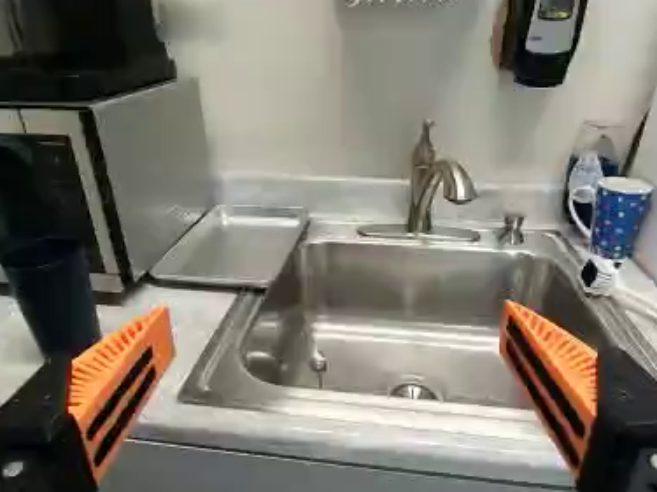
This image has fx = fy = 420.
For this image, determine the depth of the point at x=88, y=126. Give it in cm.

55.1 cm

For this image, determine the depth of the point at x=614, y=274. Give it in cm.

67.1 cm

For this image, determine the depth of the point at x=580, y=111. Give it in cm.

83.1 cm

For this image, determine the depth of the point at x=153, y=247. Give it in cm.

72.2 cm

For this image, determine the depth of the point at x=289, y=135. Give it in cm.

94.2 cm

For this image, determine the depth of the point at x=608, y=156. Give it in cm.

83.0 cm

